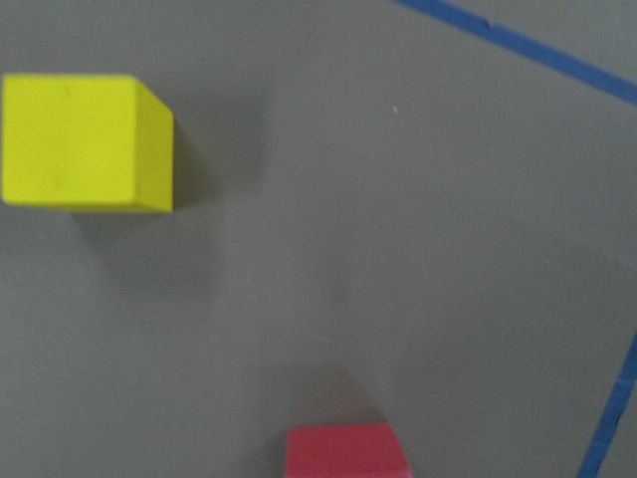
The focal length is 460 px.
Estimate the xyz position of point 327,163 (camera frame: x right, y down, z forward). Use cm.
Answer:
(0.5, -3.9, 23.1)

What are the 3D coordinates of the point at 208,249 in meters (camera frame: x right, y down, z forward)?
(-0.054, 0.004, 0.228)

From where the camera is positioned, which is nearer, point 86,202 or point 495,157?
point 86,202

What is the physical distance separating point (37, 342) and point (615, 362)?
29.2cm

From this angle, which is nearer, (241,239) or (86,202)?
(86,202)

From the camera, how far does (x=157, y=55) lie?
22.7 cm

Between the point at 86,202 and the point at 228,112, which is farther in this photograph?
the point at 228,112

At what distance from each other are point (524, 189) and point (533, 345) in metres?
0.080

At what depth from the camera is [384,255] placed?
23.2cm

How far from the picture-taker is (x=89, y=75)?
0.741ft

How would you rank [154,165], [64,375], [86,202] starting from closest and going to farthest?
1. [86,202]
2. [154,165]
3. [64,375]

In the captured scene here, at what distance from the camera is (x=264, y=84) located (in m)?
0.229

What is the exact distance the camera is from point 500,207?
0.769 feet

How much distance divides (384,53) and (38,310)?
0.213m

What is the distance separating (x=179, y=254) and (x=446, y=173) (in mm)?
139

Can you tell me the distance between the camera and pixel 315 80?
0.230 metres

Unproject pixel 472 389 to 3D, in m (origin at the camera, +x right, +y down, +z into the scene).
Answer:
(0.078, 0.076, 0.235)

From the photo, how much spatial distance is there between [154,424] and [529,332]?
19.4 centimetres

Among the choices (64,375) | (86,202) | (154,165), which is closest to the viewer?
(86,202)

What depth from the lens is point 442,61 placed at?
0.762 feet

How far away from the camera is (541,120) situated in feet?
0.771

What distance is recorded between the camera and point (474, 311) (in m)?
0.235

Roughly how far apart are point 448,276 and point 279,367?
0.097m
